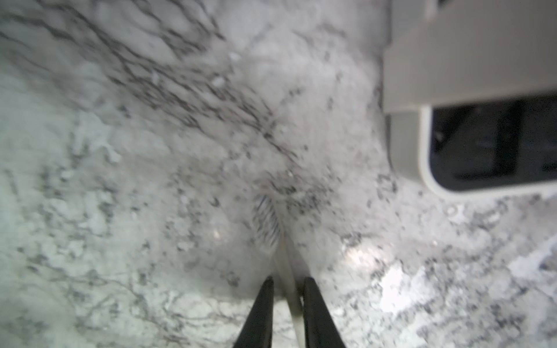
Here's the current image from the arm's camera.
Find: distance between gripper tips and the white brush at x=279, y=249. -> 0.029 meters
